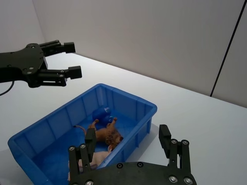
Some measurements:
Between the point at (129, 44) and the rounded blue doll located at (101, 113), the one lying at greater depth is the point at (129, 44).
The real-world distance between the point at (129, 44) and the point at (16, 109) is approximately 44 cm.
The depth of the point at (221, 113) is 41 cm.
distance from the rounded blue doll located at (101, 113) to the point at (221, 113) is roughly 32 cm
Of the two, the point at (181, 90) and the point at (83, 100), the one nearest the camera is the point at (83, 100).
The point at (231, 63) has a depth from the camera of 40 cm.
From the viewpoint of this photo, the point at (177, 118) is 40 cm away.
The point at (16, 109) has a depth from the camera of 46 cm.
